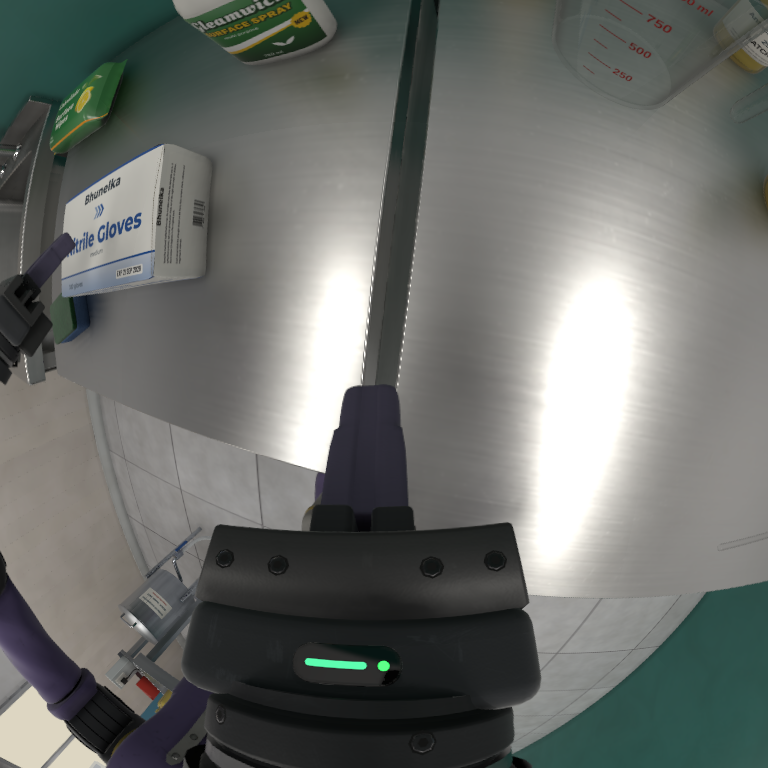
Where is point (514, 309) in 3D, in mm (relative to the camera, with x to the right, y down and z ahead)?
(80, -46, 192)

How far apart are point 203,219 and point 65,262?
206 mm

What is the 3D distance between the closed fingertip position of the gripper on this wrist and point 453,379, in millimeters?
96

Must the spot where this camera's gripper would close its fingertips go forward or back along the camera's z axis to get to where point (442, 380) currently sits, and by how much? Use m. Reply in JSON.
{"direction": "forward", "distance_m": 0.084}

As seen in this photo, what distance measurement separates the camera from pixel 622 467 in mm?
196

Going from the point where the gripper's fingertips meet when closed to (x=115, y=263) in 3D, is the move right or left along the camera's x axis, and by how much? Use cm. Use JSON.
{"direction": "left", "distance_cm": 23.8}

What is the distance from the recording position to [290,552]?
0.06 m

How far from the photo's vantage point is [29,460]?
116.0cm

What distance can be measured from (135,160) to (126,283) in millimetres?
115

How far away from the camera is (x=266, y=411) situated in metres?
0.29

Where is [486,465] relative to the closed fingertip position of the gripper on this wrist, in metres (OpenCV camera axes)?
(0.076, 0.050, 0.091)

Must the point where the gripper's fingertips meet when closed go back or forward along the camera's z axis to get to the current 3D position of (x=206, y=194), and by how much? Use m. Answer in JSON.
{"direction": "forward", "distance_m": 0.115}

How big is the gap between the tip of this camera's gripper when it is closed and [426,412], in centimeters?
9.9

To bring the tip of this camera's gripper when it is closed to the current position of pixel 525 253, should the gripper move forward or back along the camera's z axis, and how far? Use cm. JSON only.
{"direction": "forward", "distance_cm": 5.1}

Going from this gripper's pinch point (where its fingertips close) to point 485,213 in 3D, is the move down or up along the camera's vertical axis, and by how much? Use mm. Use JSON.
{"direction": "up", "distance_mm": 112}

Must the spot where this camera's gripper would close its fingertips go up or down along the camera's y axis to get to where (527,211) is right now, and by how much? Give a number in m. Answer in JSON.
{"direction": "up", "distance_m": 0.113}

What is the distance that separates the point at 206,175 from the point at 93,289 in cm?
16.0

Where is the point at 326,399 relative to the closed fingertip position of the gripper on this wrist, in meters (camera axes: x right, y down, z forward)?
(-0.043, 0.006, 0.142)

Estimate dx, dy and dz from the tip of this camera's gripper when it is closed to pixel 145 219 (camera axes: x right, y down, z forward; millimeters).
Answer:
(-190, -141, 71)

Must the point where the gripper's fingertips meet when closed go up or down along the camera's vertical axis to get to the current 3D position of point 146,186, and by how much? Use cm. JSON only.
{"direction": "up", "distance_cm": 17.1}
